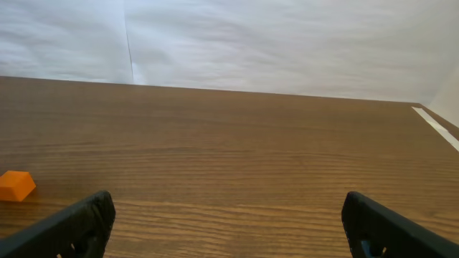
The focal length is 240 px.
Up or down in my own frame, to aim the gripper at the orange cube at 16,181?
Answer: Move down.
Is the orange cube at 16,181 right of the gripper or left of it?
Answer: left
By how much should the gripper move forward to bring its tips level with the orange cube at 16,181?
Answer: 146 mm in the pointing direction.
